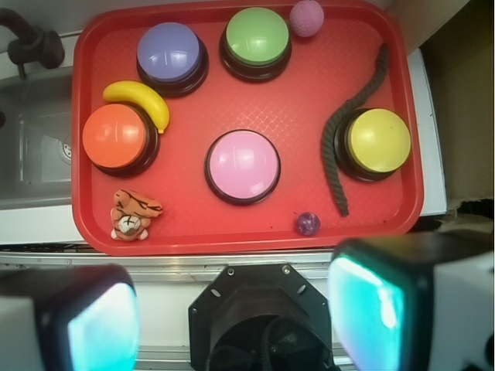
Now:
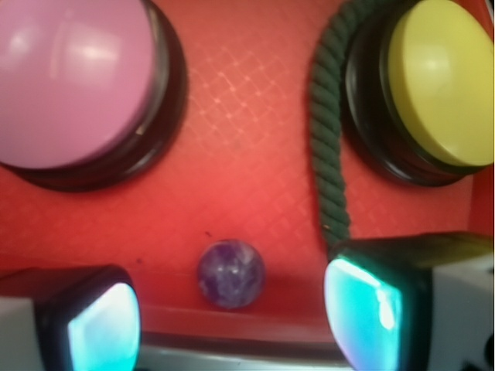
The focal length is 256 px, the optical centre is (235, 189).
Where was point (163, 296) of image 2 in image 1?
[284, 236]
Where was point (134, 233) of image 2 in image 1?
[268, 217]
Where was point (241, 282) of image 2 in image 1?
[312, 224]
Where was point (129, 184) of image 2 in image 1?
[263, 200]
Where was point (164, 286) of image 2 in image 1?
[283, 234]
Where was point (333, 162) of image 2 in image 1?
[336, 179]
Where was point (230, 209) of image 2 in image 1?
[301, 202]
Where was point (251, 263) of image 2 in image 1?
[314, 217]
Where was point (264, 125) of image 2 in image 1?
[307, 170]
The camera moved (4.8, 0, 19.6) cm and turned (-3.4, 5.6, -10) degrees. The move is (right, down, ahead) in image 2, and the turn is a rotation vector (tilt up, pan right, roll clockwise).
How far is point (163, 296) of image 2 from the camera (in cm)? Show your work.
Same point in image 1: (284, 236)
Lens distortion: small
Corrected for the turn = (284, 236) rotated by (3.4, -5.6, 10) degrees = (251, 225)
Parallax in x = 251 − 163 = 88 px
Pixels from centre = 251 − 235 = 16 px
Depth = (focal length × move right − pixels from centre × move ahead) / parallax = (256 × 4.8 − 16 × 19.6) / 88 = (1228.8 − 313.6) / 88 = 915.2 / 88 = 10.4 cm
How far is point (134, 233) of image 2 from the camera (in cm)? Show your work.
Same point in image 1: (268, 217)
Lens distortion: small
Corrected for the turn = (268, 217) rotated by (3.4, -5.6, 10) degrees = (239, 205)
Parallax in x = 239 − 134 = 105 px
Pixels from centre = 239 − 235 = 4 px
Depth = (focal length × move right − pixels from centre × move ahead) / parallax = (256 × 4.8 − 4 × 19.6) / 105 = (1228.8 − 78.4) / 105 = 1150.4 / 105 = 11.0 cm
